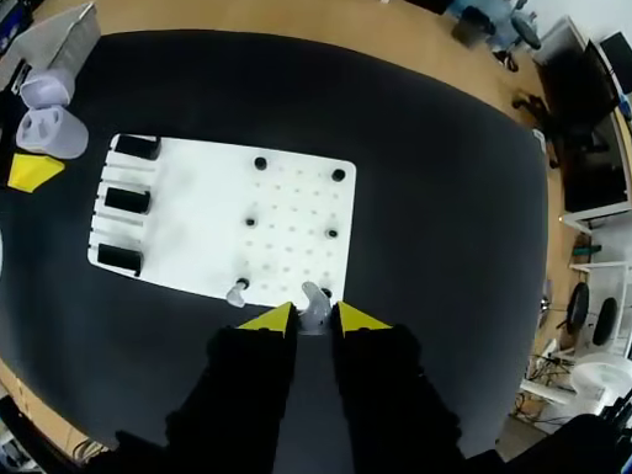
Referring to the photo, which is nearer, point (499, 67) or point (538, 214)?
point (538, 214)

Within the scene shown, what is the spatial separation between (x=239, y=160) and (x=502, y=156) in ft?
1.240

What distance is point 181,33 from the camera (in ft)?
0.842

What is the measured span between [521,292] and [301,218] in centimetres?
35.9

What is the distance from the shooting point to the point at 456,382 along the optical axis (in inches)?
11.23

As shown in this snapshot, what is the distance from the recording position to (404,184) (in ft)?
0.940

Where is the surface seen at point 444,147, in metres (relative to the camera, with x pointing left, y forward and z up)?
(-0.169, 0.299, 0.116)

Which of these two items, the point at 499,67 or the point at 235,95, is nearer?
the point at 235,95

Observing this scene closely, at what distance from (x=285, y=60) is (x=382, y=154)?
17.4 cm

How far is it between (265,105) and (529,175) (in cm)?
43.2

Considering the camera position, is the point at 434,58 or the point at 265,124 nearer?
the point at 265,124

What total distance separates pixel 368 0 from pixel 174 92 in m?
1.736

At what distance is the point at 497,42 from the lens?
1.253 meters

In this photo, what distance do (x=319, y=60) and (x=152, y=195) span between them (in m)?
0.262

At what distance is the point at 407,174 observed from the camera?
288mm

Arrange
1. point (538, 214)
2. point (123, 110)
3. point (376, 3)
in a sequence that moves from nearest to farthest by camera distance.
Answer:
1. point (123, 110)
2. point (538, 214)
3. point (376, 3)

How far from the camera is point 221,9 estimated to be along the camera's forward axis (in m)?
1.021

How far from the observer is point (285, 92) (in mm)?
273

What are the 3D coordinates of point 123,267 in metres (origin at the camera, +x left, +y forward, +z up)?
(0.197, 0.214, -0.037)

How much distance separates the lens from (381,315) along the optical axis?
0.274 m

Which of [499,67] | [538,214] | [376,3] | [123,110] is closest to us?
[123,110]

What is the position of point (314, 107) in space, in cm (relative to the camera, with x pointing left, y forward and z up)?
(0.2, 27.7, 15.0)

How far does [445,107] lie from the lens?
30.6cm
